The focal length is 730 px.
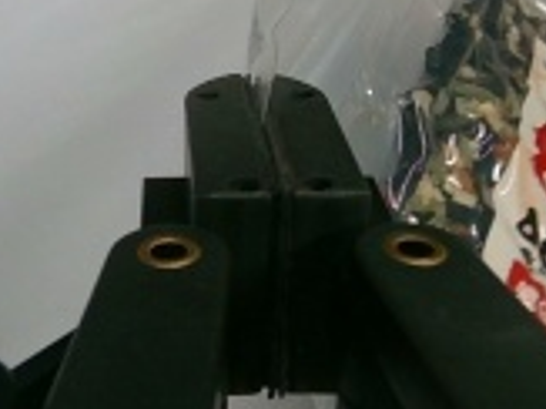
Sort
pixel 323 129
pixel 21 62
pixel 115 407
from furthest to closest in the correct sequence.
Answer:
pixel 21 62 → pixel 323 129 → pixel 115 407

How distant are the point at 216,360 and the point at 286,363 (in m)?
0.031

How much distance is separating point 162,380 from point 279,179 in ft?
0.121

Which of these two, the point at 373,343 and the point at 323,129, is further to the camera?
the point at 323,129

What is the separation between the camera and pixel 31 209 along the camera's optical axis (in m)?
0.153

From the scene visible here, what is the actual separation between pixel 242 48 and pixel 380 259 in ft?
0.440

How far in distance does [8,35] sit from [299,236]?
0.384 ft

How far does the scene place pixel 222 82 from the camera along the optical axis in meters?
0.124

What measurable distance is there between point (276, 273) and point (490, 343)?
3.1cm

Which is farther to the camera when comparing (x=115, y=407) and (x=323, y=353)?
(x=323, y=353)

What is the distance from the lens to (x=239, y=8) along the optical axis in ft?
0.681

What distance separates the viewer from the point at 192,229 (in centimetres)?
8.1

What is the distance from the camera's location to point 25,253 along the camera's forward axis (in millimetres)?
149

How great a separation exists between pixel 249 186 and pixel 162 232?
1.4 cm

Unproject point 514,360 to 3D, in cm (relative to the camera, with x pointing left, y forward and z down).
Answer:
(-2.0, 6.3, 1.3)

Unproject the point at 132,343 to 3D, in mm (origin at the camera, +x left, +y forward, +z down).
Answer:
(12, 64, 12)

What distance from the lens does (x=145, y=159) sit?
0.559 ft

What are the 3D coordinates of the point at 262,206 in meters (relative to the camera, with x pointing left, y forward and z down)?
(0.001, 0.086, 0.000)

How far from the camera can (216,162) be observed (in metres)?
0.093

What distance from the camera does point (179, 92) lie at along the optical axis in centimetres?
18.4

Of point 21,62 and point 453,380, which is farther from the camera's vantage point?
point 21,62

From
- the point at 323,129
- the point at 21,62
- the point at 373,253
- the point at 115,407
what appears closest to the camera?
the point at 115,407

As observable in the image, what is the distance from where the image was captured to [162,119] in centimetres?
17.7
